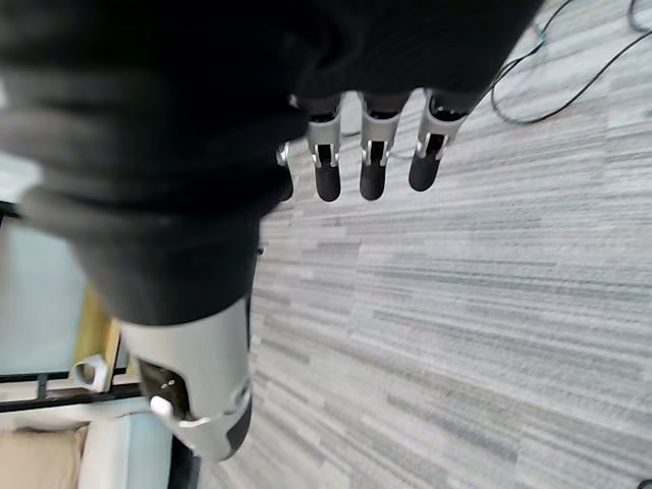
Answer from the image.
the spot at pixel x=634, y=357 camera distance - 0.48 meters
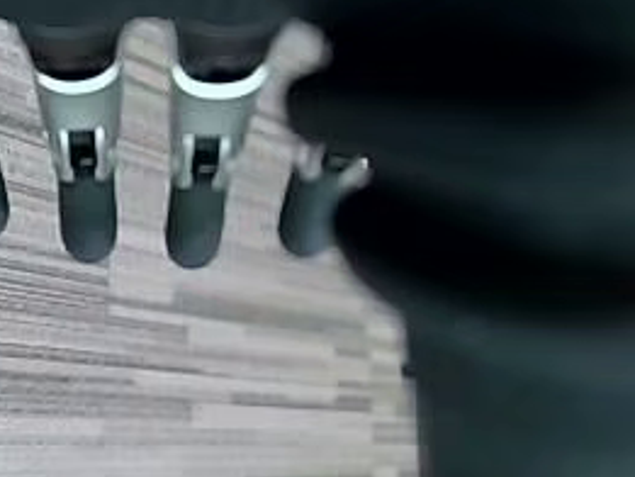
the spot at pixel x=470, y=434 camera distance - 0.07 meters
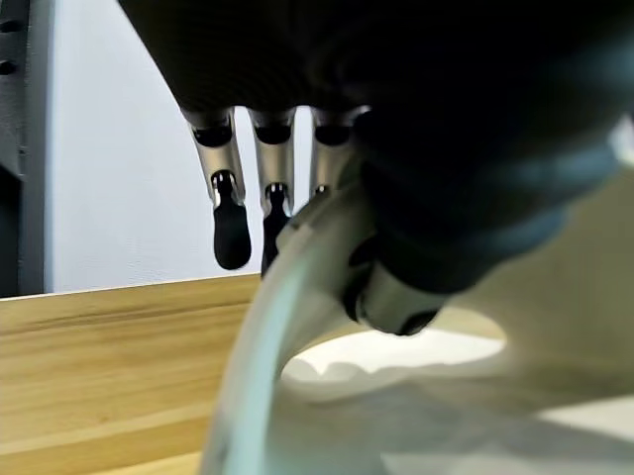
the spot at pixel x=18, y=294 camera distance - 0.14 meters
